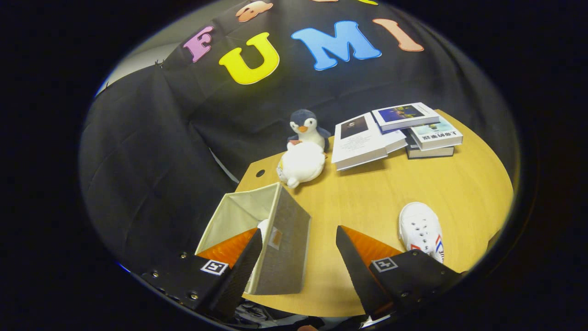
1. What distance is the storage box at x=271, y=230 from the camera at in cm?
The storage box at x=271, y=230 appears at a camera distance of 22.6 cm.
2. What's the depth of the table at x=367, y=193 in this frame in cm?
The distance between the lens and the table at x=367, y=193 is 37.7 cm.
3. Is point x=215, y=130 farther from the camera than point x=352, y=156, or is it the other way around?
Of point x=215, y=130 and point x=352, y=156, the camera is farther from point x=215, y=130.
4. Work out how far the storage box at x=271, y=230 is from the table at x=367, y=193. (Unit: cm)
A string stretched from the storage box at x=271, y=230 to the table at x=367, y=193 would measure 28.1 cm.
